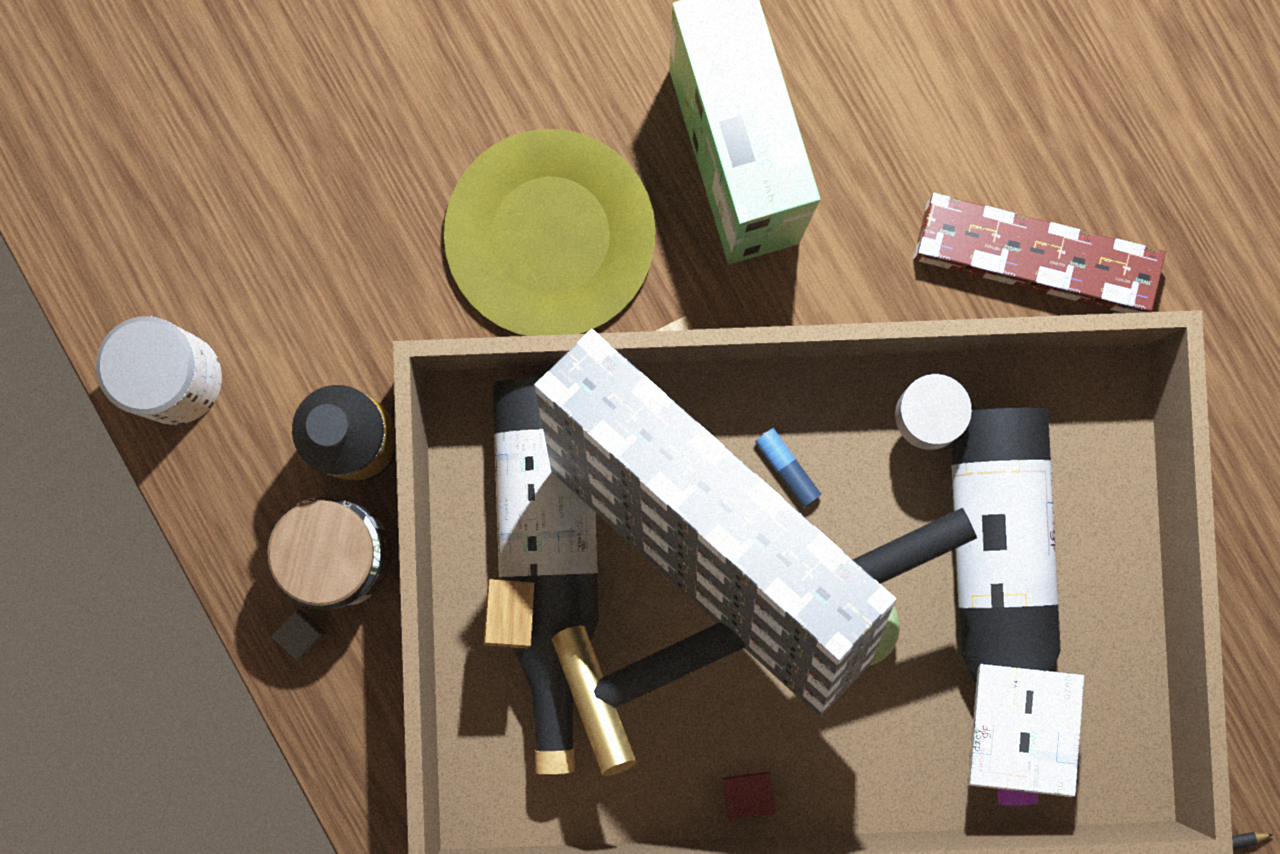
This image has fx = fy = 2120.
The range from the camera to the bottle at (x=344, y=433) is five feet.
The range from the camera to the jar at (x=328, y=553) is five feet.
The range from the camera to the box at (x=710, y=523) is five feet.
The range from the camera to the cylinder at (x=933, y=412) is five feet.
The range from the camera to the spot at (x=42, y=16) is six feet.
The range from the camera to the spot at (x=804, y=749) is five feet.
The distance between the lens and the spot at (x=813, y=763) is five feet.
